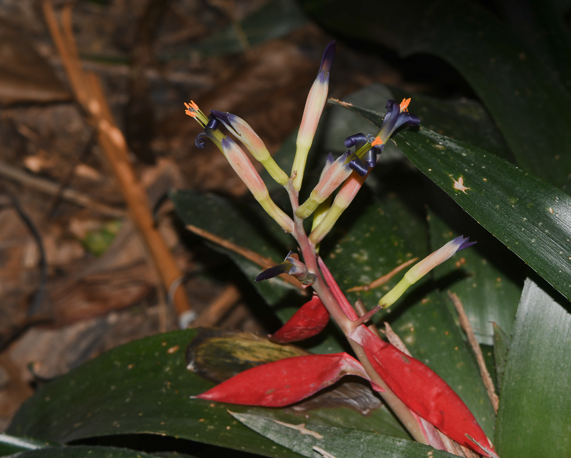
Input: What's the biggest dimension of the pink tubular flower at column 312, row 114? I need it in centimeters. Answer in a sentence.
Output: Taking its longest dimension, the pink tubular flower at column 312, row 114 measures about 4.8 cm.
Input: Let's figure out how wide the curved red bract at column 285, row 380 is. I need it in centimeters. Answer in a sentence.
Output: The breadth of the curved red bract at column 285, row 380 is about 1.6 cm.
Input: What's the distance to the curved red bract at column 285, row 380 from the camera position? I need it in centimeters. Answer in a sentence.
Output: Along the camera's viewing axis, the curved red bract at column 285, row 380 is 19.8 cm out.
Input: I'd like to know the width of the pink tubular flower at column 312, row 114. I need it in centimeters. Answer in a sentence.
Output: The physical width of the pink tubular flower at column 312, row 114 comes out to 0.6 cm.
Input: I want to know how far the pink tubular flower at column 312, row 114 is from the camera. I need it in centimeters. Answer in a sentence.
Output: From where the picture was taken, the pink tubular flower at column 312, row 114 is about 17.6 cm away.
